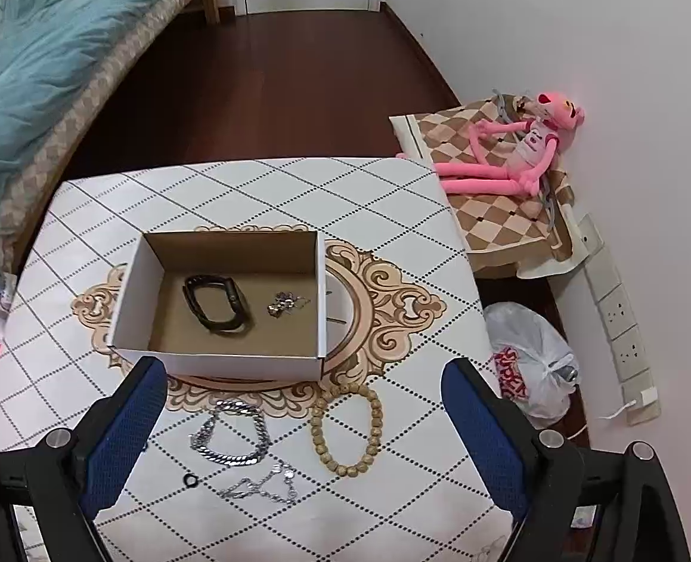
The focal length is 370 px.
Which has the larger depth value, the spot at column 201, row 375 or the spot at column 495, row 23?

The spot at column 495, row 23

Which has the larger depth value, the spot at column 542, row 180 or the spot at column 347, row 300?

The spot at column 542, row 180

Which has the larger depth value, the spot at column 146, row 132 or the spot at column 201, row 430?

The spot at column 146, row 132

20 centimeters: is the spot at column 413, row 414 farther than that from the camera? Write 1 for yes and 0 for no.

1

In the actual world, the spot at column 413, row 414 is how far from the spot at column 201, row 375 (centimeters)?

20 centimeters

